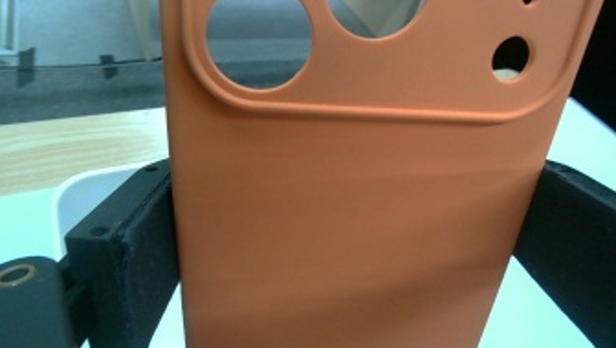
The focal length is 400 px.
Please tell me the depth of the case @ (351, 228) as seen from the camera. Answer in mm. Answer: 79 mm
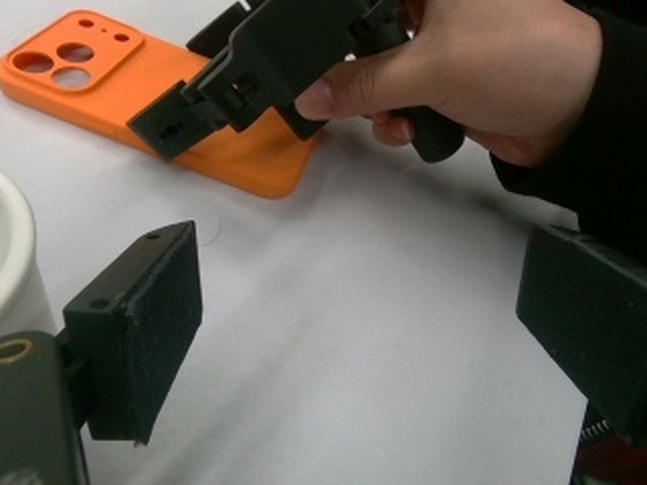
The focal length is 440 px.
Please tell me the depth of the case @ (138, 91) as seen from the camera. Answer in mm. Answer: 216 mm
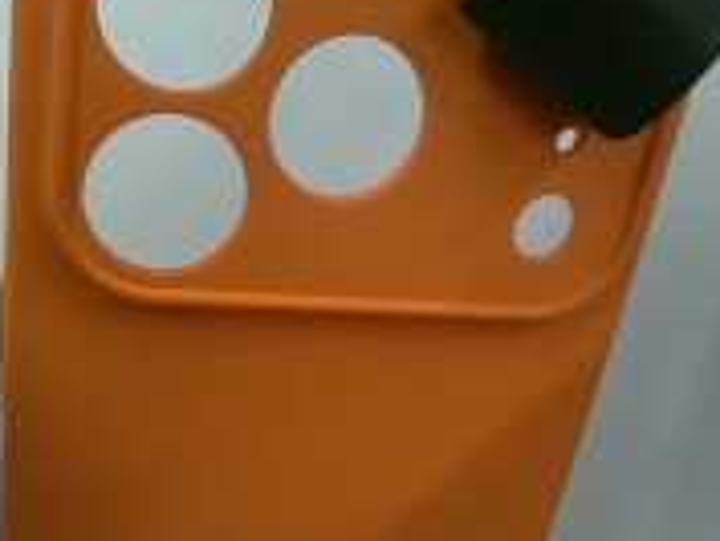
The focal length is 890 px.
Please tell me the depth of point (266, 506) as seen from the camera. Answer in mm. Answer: 100 mm
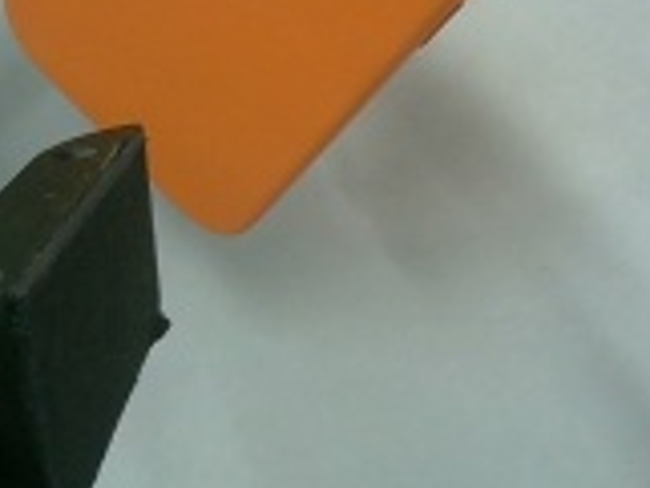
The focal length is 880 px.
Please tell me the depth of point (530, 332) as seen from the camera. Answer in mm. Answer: 198 mm
